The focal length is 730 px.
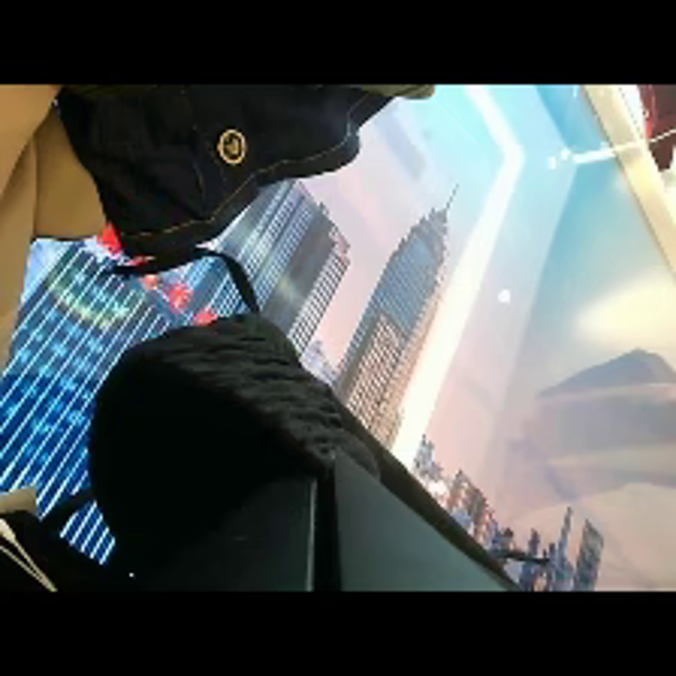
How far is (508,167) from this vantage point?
0.723 meters

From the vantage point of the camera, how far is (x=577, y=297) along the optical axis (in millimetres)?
796

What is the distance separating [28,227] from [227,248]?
6.06 inches

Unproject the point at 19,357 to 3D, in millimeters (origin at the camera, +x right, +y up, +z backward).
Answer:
(-146, -4, -358)

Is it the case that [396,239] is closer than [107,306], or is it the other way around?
[107,306]

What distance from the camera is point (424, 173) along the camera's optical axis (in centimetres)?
61.9

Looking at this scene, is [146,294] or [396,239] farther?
[396,239]

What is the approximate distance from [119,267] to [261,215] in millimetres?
117

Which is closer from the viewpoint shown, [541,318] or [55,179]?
[55,179]

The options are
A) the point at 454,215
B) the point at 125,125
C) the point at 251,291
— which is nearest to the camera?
the point at 125,125

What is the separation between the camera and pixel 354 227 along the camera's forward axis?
547mm

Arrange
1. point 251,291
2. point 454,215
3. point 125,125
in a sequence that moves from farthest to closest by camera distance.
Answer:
1. point 454,215
2. point 251,291
3. point 125,125

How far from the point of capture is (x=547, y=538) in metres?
0.685

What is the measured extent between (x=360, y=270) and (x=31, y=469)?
0.931 feet

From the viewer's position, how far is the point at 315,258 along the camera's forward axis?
0.514m

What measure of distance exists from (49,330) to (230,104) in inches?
6.09

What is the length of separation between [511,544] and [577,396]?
0.201 m

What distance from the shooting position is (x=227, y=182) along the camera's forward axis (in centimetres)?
40.4

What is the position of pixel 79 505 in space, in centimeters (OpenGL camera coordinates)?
(-11.9, -7.9, -36.8)

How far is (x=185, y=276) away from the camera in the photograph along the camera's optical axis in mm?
432

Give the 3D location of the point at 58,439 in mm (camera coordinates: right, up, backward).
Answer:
(-129, -45, -366)

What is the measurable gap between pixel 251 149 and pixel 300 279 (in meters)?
0.113

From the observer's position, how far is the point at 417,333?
1.922 ft
